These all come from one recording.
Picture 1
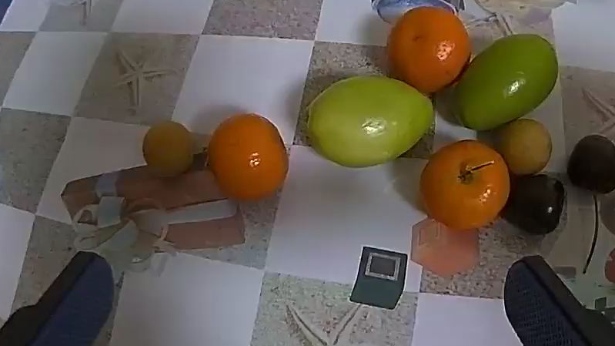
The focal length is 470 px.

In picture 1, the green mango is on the right.
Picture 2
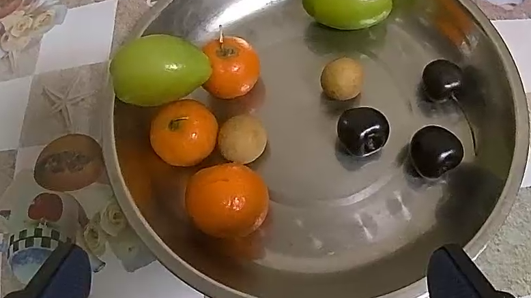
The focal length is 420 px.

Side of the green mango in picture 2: left.
